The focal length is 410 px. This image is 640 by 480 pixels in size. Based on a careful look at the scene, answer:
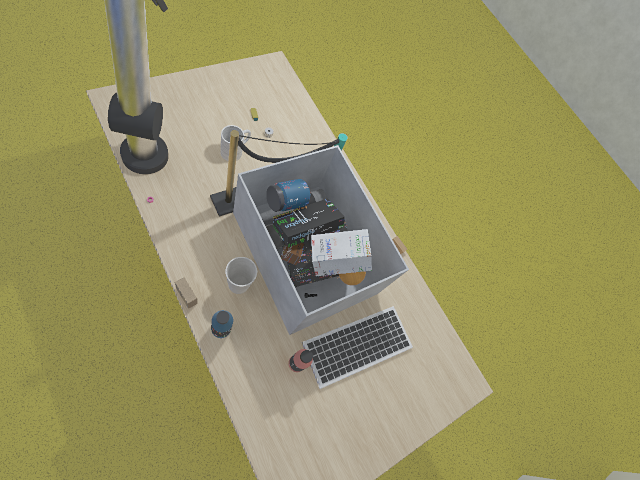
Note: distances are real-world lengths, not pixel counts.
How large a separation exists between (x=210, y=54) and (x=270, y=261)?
169.9 cm

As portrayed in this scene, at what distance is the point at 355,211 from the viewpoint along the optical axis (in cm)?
119.3

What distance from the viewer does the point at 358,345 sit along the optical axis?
1.16m

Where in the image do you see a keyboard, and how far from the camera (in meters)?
(357, 346), 1.155 meters

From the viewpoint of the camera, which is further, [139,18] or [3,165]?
[3,165]

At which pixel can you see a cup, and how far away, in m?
[240, 274], 1.160 m

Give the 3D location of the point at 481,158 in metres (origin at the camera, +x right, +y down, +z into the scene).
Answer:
(0.964, -0.486, 2.465)

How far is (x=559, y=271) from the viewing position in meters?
2.26

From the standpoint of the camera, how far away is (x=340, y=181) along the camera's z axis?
121.2 centimetres

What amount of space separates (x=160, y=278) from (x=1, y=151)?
89.0cm

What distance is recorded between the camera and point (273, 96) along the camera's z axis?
4.798ft

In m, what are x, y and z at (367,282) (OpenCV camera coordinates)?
(0.144, 0.129, 1.255)

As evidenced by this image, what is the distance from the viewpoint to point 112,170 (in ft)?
6.12

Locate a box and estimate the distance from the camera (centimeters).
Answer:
(341,252), 100.0 centimeters

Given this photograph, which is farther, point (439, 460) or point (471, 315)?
point (471, 315)

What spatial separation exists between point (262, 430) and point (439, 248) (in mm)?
1407

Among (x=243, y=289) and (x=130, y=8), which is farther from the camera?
(x=243, y=289)

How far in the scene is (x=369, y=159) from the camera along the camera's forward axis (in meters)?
2.25

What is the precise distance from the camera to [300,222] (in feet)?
3.55

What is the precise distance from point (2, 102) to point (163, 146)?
1.21 meters
